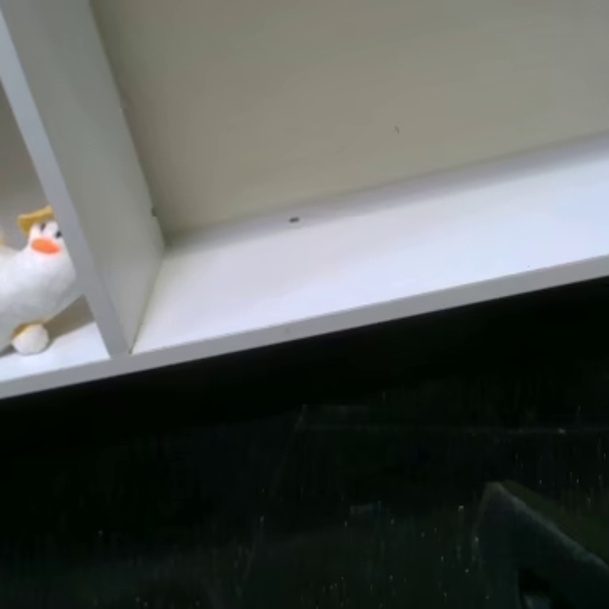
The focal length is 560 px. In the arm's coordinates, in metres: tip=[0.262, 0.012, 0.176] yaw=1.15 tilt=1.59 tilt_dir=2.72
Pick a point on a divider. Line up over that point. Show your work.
Divider: at (85, 186)
Going straight down, the gripper lands: below the picture
Offset right in the picture ≈ -0.082 m
Offset up in the picture ≈ 0.230 m
Picture right, in the arm's axes = (cos(yaw), sin(yaw)) = (cos(1.15), sin(1.15)) = (0.408, 0.913)
Picture up, in the arm's axes = (-sin(yaw), cos(yaw)) = (-0.913, 0.408)
Move = offset right × picture right + offset up × picture up = -0.082 × (0.408, 0.913) + 0.230 × (-0.913, 0.408) = (-0.243, 0.019) m
Target = tip + move = (0.262, 0.012) + (-0.243, 0.019) = (0.019, 0.031) m
Distance to move = √((-0.243)² + 0.019²) = 0.244 m
Lined up before the move (within 0.02 m)? 0.244 ≥ 0.02, so no
